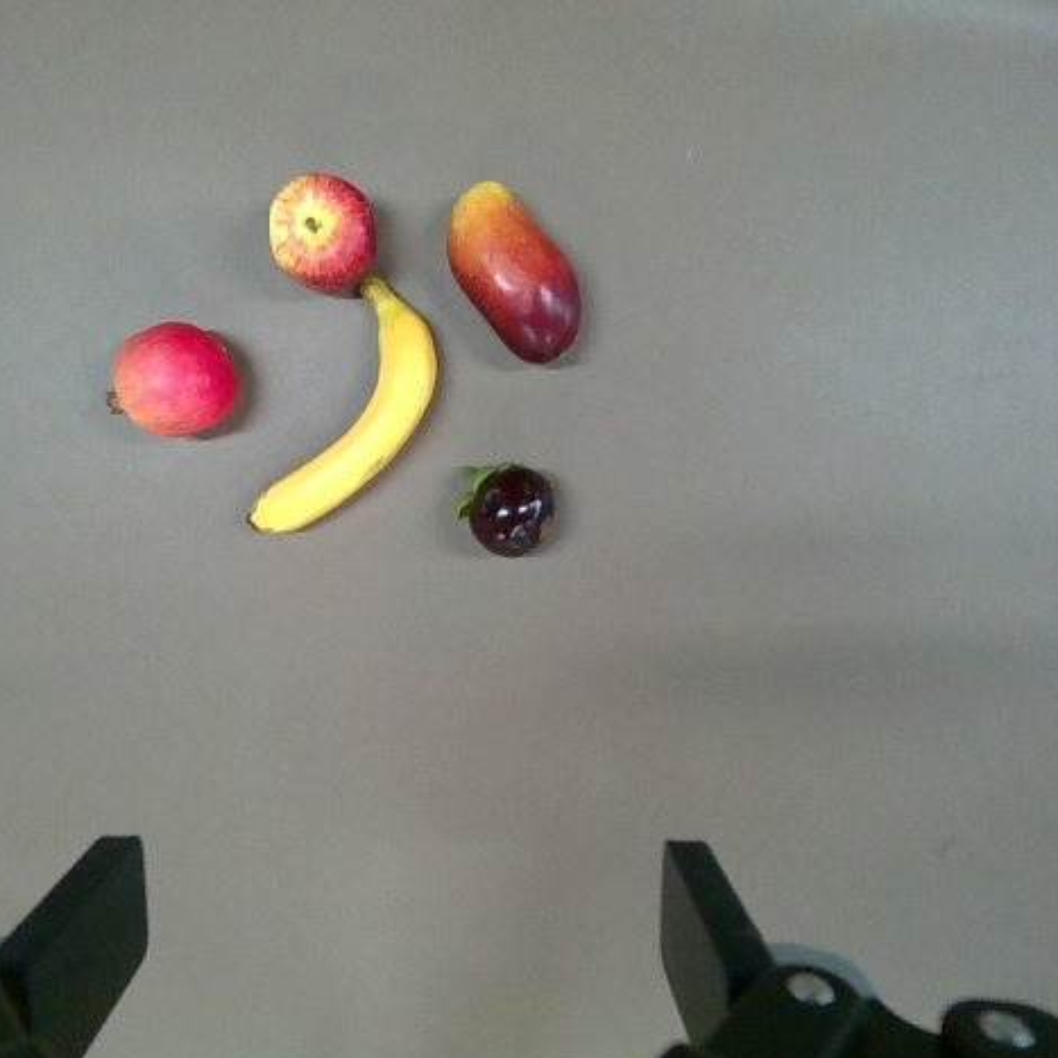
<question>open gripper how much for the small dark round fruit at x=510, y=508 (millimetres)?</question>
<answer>It's about 57 mm across.</answer>
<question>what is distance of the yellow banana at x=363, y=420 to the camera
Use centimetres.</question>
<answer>59.0 cm.</answer>
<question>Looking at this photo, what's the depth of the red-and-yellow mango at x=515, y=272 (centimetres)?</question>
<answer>Roughly 55.1 cm.</answer>
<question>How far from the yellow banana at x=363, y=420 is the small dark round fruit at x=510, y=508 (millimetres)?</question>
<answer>Roughly 116 mm in a straight line.</answer>
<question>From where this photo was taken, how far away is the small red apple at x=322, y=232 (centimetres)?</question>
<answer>It's roughly 54.7 cm from the lens.</answer>
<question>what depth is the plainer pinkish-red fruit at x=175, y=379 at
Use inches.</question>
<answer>About 22.1 in from the camera.</answer>
